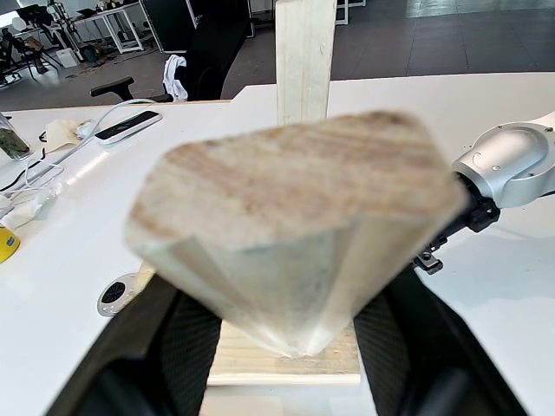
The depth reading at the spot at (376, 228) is 52 mm.
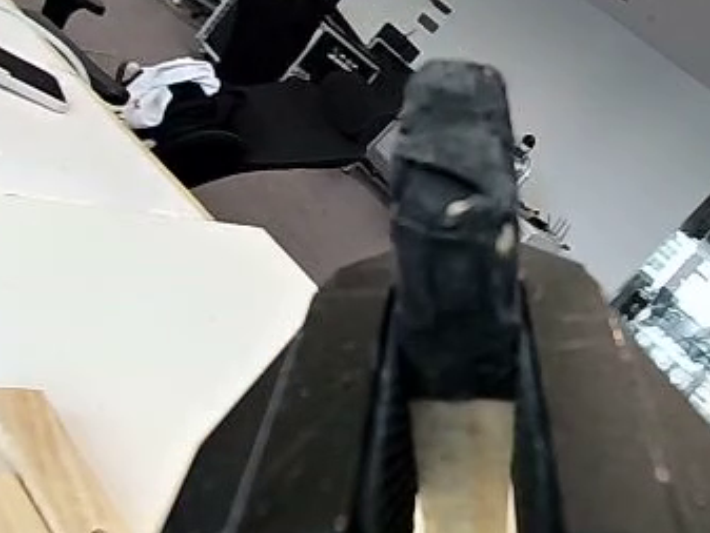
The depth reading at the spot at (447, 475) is 83 mm.
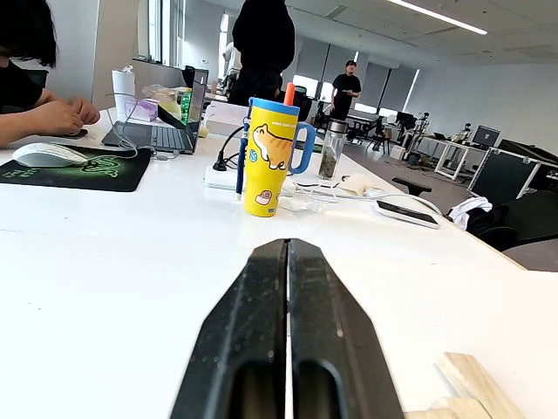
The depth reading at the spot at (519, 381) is 252 mm.
